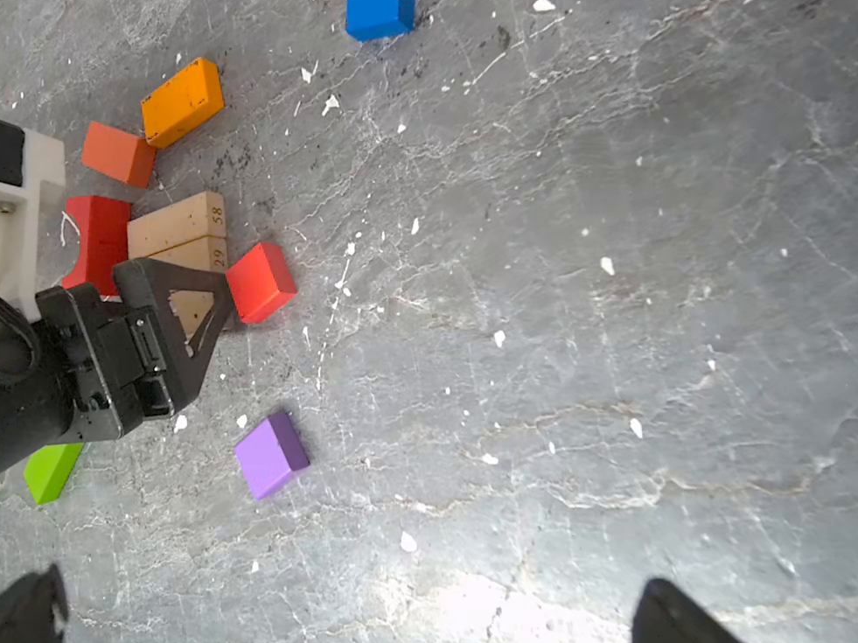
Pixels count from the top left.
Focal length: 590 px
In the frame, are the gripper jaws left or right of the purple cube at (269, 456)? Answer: right
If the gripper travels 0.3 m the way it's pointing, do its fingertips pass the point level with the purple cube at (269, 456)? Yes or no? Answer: yes
